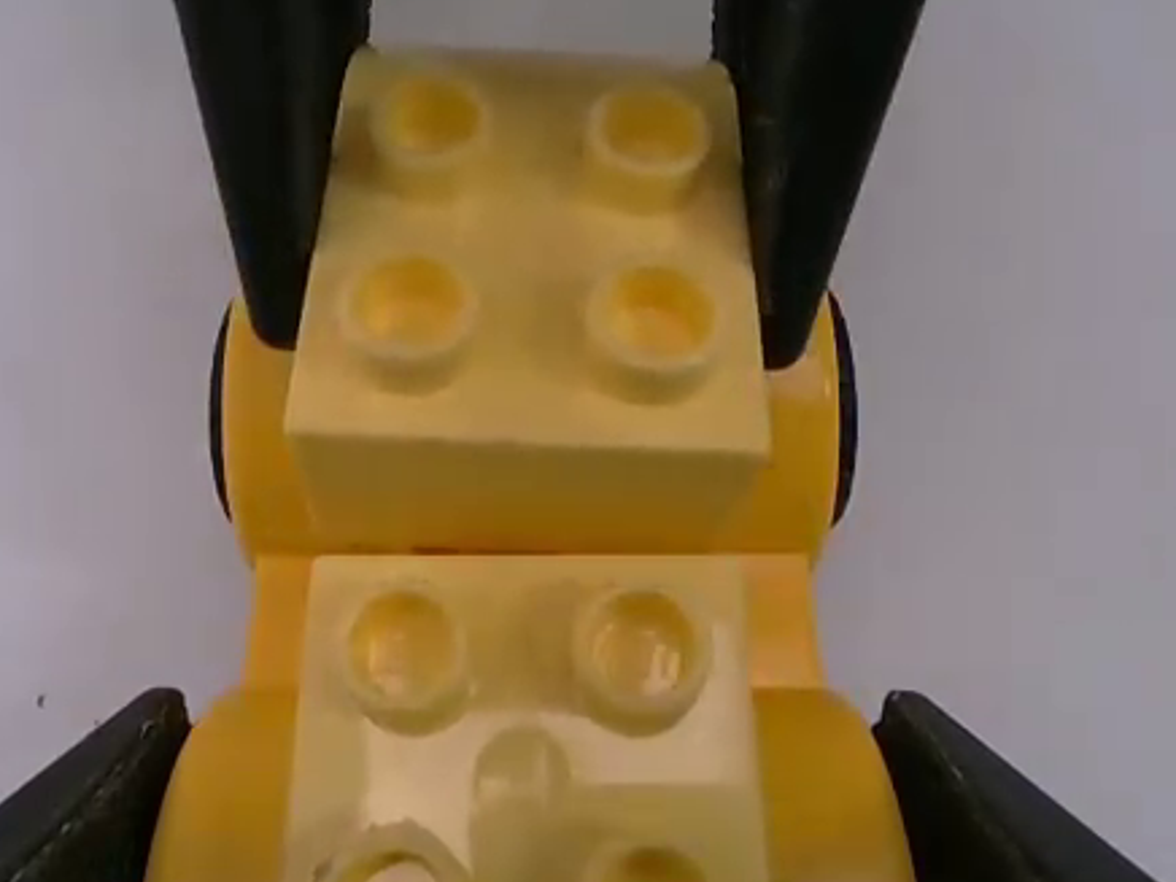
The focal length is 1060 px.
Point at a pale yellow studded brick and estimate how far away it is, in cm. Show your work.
Pixel: (521, 699)
Opposite edges: (289, 782), (761, 782)
Size in pixels = 761 - 289 = 472 px
True size ~ 3.2 cm
Distance = focal length * true size / size in pixels = 1060 * 3.2 / 472 = 7.2 cm
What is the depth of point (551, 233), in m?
0.079
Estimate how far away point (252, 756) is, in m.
0.078
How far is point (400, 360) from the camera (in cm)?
7.3
